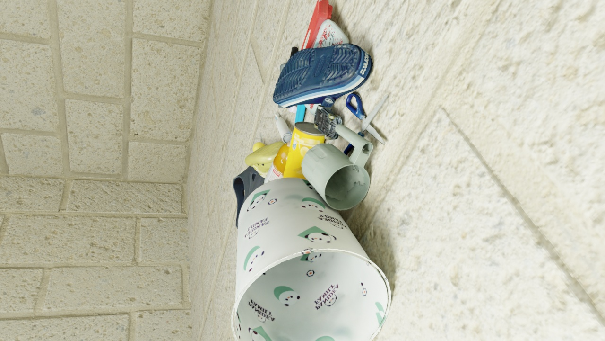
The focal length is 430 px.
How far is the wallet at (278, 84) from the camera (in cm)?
115.7
